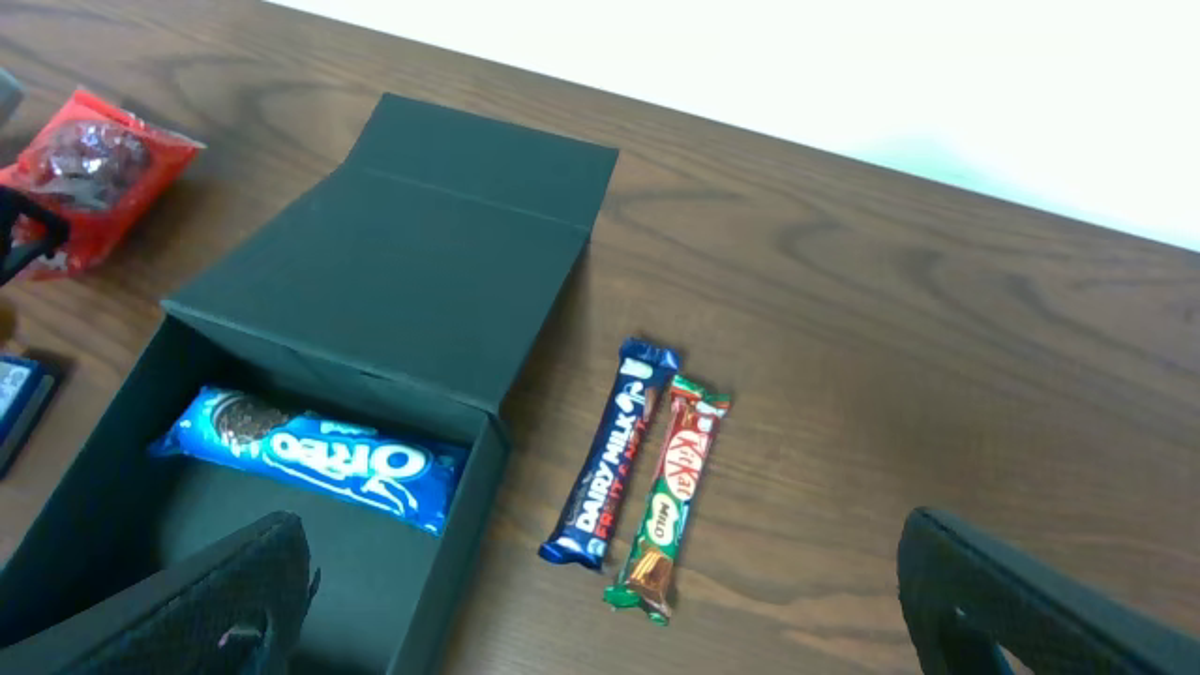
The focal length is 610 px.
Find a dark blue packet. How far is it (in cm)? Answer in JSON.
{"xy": [576, 544], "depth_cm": 34.9}
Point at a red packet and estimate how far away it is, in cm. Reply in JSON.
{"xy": [98, 165], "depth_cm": 42.3}
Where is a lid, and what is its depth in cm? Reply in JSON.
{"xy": [402, 272], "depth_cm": 38.1}
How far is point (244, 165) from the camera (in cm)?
47.0
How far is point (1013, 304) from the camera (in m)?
0.430
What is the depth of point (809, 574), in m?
0.361
